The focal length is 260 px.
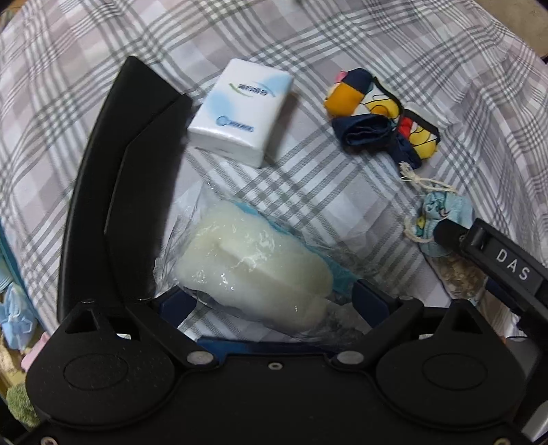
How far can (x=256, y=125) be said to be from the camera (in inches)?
5.77

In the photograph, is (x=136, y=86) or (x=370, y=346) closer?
(x=370, y=346)

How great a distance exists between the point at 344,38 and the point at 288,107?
12.5 centimetres

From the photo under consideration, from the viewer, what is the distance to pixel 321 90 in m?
0.194

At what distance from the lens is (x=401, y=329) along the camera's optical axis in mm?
73

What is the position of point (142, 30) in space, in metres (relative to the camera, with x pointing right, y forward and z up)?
(-0.127, 0.165, 0.182)

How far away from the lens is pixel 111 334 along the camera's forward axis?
0.211ft

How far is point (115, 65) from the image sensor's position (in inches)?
6.49

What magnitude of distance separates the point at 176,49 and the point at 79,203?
161 millimetres

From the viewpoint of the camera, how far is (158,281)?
0.500 feet

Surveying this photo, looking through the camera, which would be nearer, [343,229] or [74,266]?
[74,266]

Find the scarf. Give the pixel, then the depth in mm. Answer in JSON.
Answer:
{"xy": [379, 118], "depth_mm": 149}

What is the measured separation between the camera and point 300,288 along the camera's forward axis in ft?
0.417

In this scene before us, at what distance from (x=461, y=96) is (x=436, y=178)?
160 mm

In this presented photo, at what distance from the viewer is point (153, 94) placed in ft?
0.435

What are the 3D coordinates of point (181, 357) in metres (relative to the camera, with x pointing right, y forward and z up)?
(-0.026, 0.061, -0.037)

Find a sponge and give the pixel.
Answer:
[253,267]

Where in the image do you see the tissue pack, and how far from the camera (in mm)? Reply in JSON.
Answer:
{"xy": [239, 109], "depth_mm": 147}

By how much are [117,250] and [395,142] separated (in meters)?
0.198

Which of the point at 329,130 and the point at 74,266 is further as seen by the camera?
the point at 329,130
